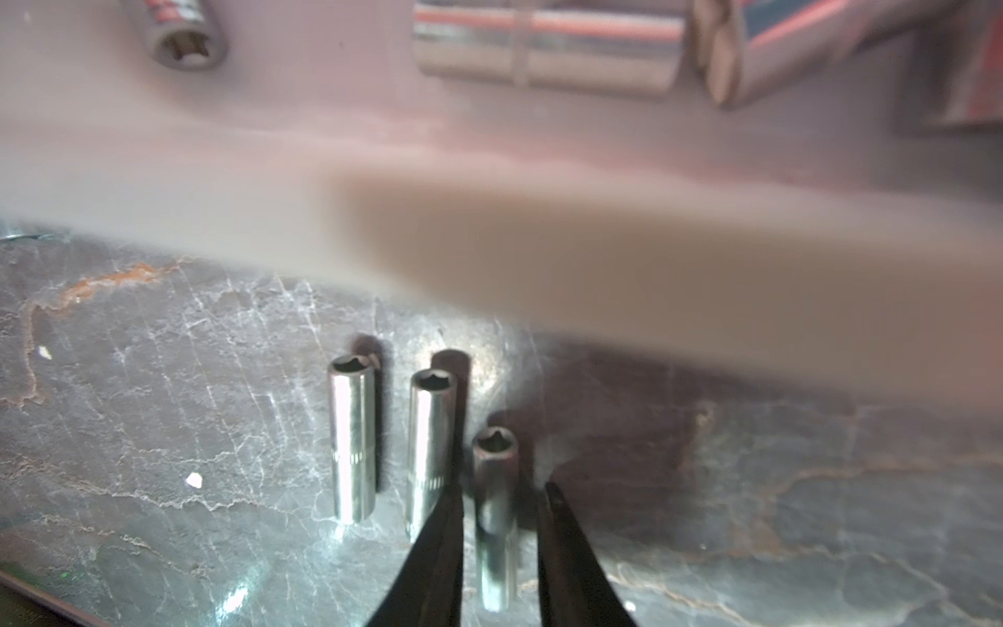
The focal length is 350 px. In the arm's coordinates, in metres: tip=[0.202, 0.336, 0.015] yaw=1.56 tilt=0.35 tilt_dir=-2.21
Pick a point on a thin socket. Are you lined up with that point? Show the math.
Thin socket: at (496, 445)
Going straight down, the gripper lands at: (497, 509)
Gap right in the image ≈ -0.001 m
Gap up in the image ≈ 0.018 m
Image right, in the arm's axes = (cos(yaw), sin(yaw)) = (cos(1.56), sin(1.56)) = (0.011, 1.000)
Image up, in the arm's axes = (-sin(yaw), cos(yaw)) = (-1.000, 0.011)
Move = gap right × image right + gap up × image up = -0.001 × (0.011, 1.000) + 0.018 × (-1.000, 0.011) = (-0.018, -0.001) m
New position = tip + move = (0.202, 0.336) + (-0.018, -0.001) = (0.184, 0.335) m
Length of the move = √((-0.018)² + (-0.001)²) = 0.018 m
Lined up (within 0.02 m)? 0.018 < 0.02, so yes
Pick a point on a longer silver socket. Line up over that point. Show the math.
Longer silver socket: at (350, 371)
Going straight down, the gripper lands at: (497, 509)
Gap right in the image ≈ -0.041 m
Gap up in the image ≈ 0.034 m
Image right, in the arm's axes = (cos(yaw), sin(yaw)) = (cos(1.56), sin(1.56)) = (0.011, 1.000)
Image up, in the arm's axes = (-sin(yaw), cos(yaw)) = (-1.000, 0.011)
Move = gap right × image right + gap up × image up = -0.041 × (0.011, 1.000) + 0.034 × (-1.000, 0.011) = (-0.034, -0.041) m
New position = tip + move = (0.202, 0.336) + (-0.034, -0.041) = (0.168, 0.295) m
Length of the move = √((-0.034)² + (-0.041)²) = 0.053 m
Lined up to begin with (within 0.02 m)? 0.053 ≥ 0.02, so no
